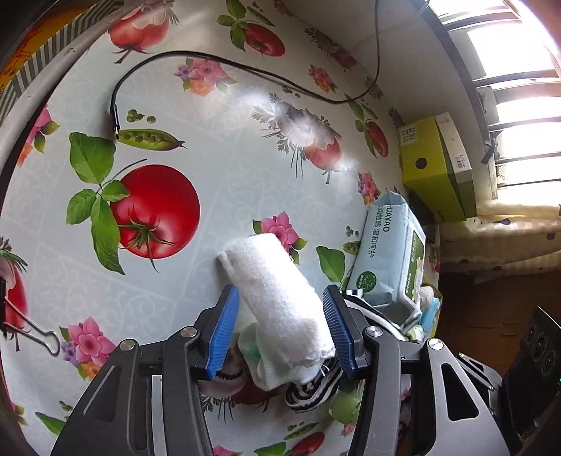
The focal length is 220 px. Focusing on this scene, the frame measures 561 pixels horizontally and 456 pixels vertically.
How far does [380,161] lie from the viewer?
1.026ft

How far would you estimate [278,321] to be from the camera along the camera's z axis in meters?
0.131

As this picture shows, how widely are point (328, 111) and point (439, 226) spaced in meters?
0.517

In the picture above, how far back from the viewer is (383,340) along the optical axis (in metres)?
0.068

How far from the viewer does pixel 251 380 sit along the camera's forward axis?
0.165m

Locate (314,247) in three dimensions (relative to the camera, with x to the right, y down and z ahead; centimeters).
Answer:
(3.5, 1.2, 21.3)

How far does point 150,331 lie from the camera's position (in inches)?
4.91

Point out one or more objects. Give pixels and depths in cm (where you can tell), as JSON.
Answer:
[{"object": "floral tablecloth", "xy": [224, 168], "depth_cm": 16.5}, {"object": "rolled white towel", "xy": [277, 298], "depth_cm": 13.6}, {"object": "black cable", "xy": [220, 59]}]

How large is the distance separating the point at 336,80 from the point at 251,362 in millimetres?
384

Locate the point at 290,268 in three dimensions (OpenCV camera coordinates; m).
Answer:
(0.008, 0.023, 0.152)

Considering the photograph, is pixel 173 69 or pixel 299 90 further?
pixel 299 90

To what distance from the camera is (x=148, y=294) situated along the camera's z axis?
127 mm

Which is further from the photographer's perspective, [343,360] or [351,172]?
[351,172]

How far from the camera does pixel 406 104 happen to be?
1.151 ft

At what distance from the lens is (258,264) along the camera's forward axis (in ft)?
0.489

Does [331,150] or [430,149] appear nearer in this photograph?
[331,150]

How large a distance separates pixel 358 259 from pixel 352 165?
0.400ft

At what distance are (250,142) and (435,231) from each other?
1.829 ft
